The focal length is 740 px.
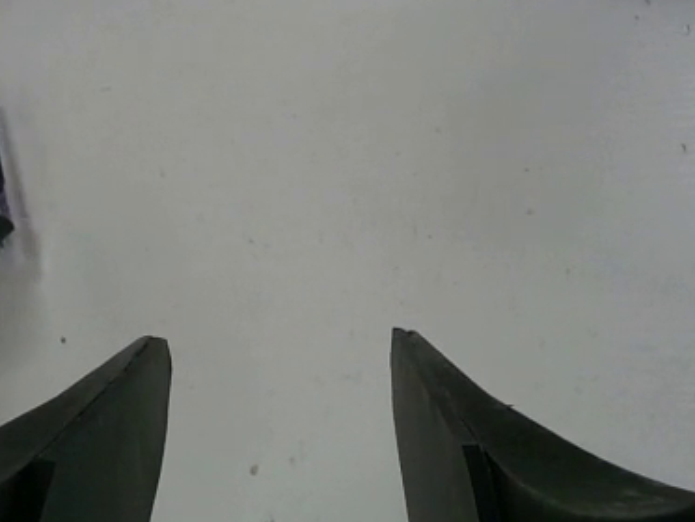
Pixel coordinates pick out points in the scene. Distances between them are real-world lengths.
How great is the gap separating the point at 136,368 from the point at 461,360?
0.209 metres

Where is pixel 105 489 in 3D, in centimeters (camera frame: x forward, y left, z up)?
(10.0, 3.3, -3.1)

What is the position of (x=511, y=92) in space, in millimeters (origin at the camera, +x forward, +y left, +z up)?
(309, -68, 70)

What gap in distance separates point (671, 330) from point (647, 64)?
99mm

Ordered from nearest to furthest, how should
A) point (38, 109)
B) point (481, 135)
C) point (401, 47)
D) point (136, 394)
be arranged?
point (136, 394)
point (481, 135)
point (401, 47)
point (38, 109)

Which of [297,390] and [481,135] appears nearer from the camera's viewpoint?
[481,135]

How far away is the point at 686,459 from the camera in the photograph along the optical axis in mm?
263

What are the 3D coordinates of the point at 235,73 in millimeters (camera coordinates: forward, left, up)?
(394, 61, 101)

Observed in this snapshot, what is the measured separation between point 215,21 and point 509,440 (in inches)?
14.31

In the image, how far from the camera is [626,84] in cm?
28.4

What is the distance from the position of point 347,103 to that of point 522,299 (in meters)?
0.126

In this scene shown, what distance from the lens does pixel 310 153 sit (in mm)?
362

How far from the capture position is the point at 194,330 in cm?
39.4

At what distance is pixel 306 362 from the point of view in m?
0.353

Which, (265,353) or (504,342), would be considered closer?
(504,342)

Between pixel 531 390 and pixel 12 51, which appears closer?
pixel 531 390

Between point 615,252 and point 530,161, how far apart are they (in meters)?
0.050

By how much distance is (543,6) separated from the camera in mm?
305

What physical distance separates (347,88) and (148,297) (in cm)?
16.6

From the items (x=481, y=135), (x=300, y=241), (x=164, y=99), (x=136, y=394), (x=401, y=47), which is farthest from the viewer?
(x=164, y=99)

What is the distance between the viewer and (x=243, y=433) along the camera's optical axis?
0.370 m

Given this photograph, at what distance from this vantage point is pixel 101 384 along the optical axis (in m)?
0.111

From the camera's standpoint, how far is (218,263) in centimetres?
38.9
